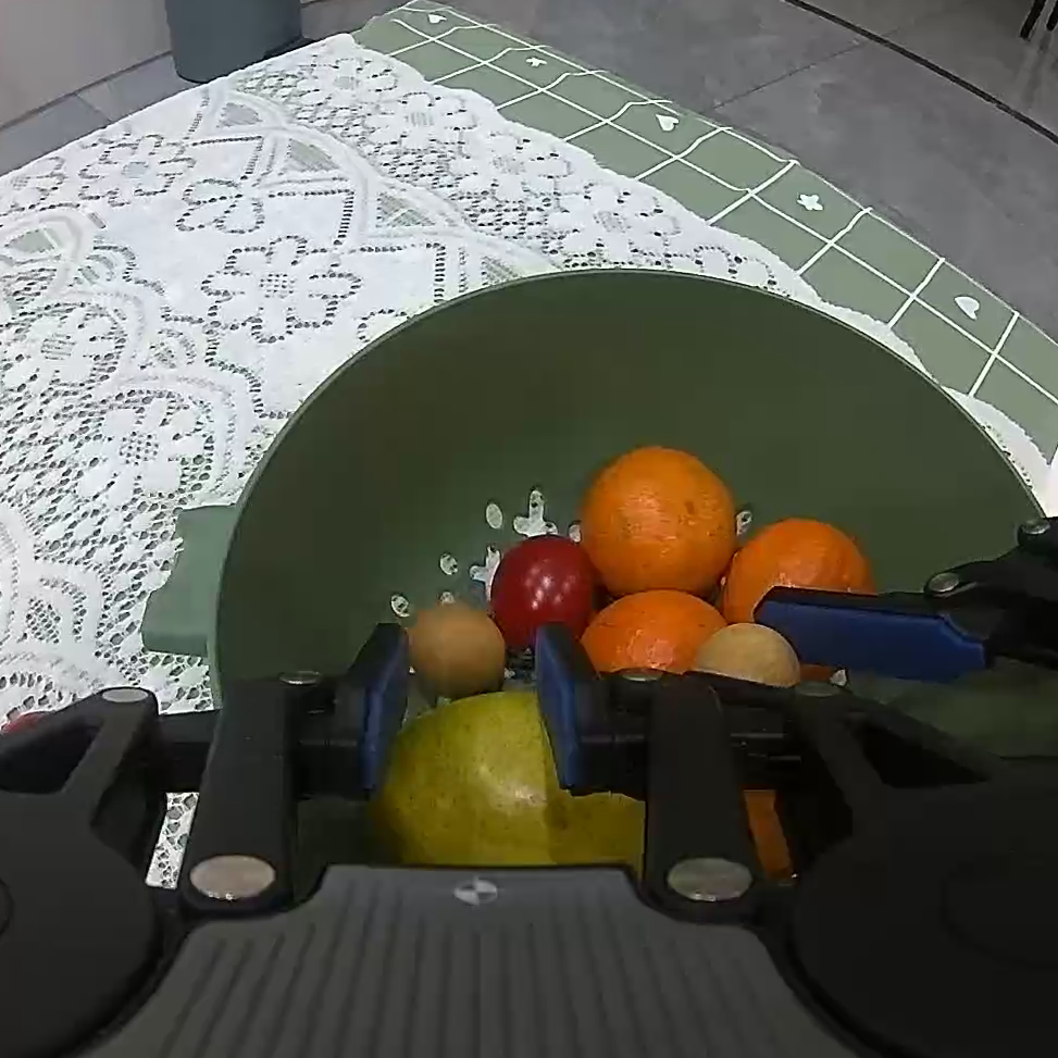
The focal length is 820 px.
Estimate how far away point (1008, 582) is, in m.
0.14
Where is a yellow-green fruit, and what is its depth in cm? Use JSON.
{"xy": [467, 795], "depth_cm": 13.7}
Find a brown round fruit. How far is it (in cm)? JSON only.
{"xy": [455, 643], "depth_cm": 20.1}
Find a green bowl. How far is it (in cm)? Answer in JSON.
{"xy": [509, 393], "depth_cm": 22.4}
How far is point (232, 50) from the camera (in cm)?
125.4
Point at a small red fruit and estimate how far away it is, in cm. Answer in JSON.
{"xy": [545, 579], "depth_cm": 21.7}
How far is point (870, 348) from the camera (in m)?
0.20
